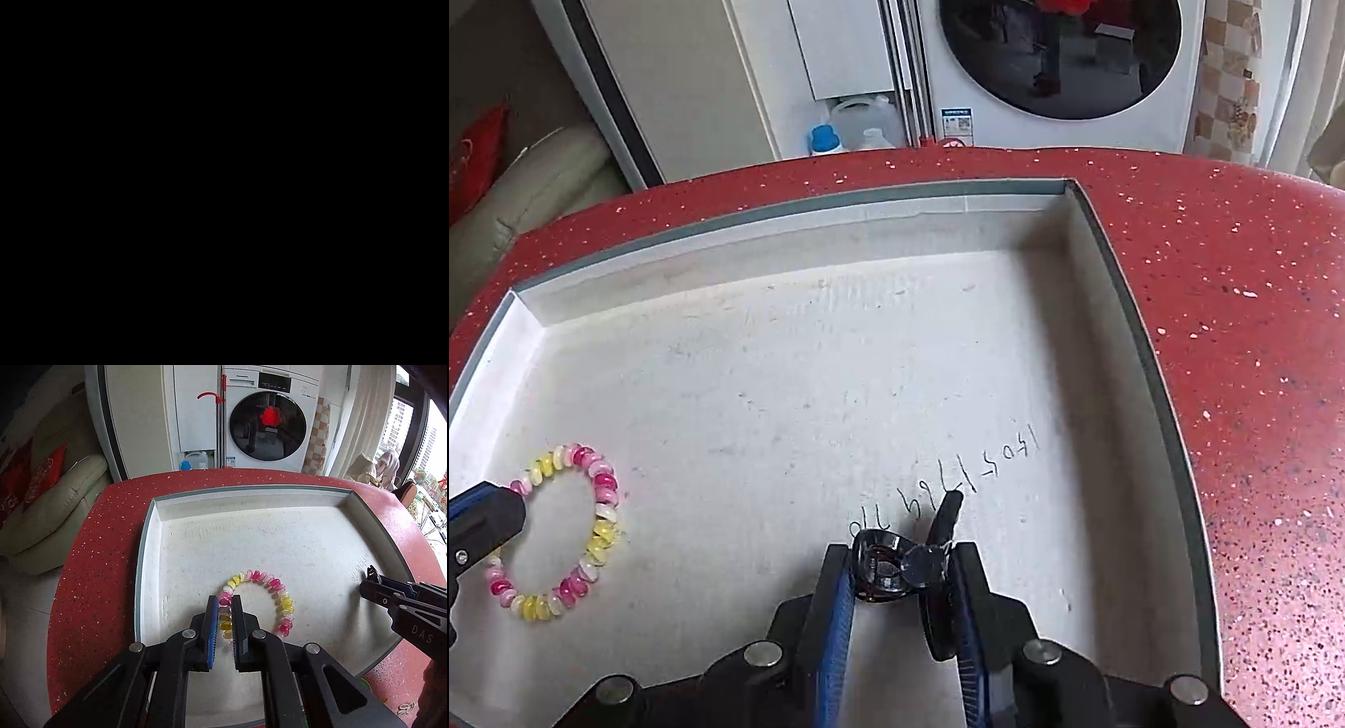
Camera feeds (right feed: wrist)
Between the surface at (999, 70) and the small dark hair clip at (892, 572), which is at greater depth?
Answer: The surface at (999, 70) is further away.
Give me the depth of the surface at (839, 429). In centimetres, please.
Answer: That's 16cm.
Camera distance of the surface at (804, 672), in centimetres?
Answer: 6cm from the camera.
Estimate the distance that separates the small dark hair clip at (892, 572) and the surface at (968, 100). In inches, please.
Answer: Looks like 43in.
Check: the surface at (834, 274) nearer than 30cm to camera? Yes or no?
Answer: yes
